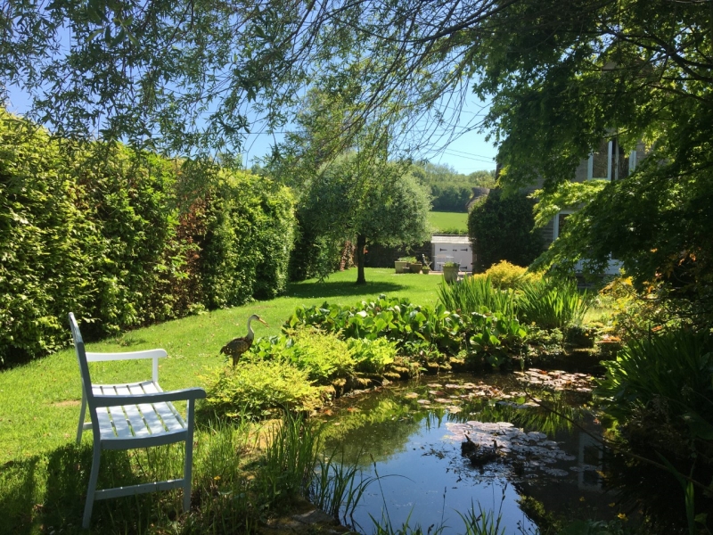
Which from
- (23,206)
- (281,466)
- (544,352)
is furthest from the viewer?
(544,352)

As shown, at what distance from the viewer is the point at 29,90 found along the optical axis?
130 inches

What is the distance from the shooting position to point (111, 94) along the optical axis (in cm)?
296

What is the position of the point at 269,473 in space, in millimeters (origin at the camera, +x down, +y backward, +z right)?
(1240, -3281, -525)

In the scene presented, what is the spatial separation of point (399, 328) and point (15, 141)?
4981mm

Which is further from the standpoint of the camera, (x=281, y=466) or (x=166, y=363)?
(x=166, y=363)

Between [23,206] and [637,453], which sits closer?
[637,453]

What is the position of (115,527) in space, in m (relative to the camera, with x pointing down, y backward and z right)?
(1.35, -2.82, -1.25)

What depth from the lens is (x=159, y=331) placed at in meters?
8.45

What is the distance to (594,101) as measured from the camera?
4.41 m

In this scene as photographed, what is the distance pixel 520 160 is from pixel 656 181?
1070 millimetres

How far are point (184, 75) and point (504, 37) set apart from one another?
215cm

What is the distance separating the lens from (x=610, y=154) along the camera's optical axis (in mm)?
18703

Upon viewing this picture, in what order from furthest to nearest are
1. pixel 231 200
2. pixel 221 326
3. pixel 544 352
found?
pixel 221 326 > pixel 544 352 > pixel 231 200

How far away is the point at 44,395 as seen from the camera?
530 centimetres

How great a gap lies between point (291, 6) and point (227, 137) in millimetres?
1010

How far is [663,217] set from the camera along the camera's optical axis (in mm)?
4094

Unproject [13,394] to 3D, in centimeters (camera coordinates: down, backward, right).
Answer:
(124, -530, -334)

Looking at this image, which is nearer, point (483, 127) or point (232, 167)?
point (232, 167)

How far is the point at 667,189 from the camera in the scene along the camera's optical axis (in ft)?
14.6

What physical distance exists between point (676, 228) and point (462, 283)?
530cm

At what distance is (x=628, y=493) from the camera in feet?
12.6

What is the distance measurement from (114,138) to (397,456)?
10.3 ft
